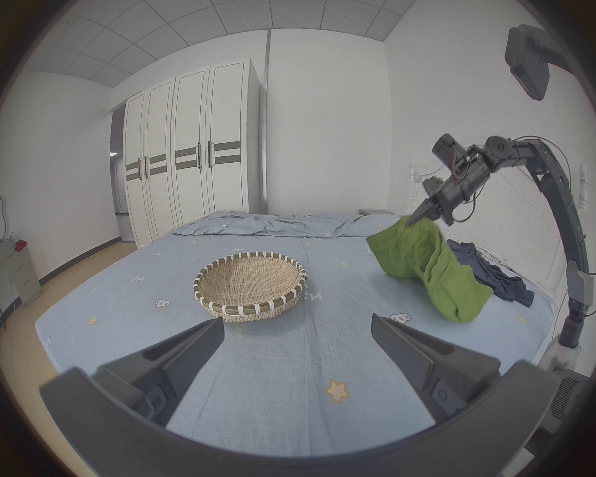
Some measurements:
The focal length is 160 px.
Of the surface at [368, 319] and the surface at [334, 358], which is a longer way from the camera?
The surface at [368, 319].
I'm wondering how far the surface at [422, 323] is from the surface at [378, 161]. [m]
2.009 m.
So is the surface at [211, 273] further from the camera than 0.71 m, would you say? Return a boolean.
False
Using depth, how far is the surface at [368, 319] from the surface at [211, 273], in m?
0.421 m.
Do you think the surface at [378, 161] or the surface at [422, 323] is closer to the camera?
The surface at [422, 323].
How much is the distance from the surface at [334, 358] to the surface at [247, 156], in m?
1.484 m.
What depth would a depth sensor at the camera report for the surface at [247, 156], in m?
1.287 m.
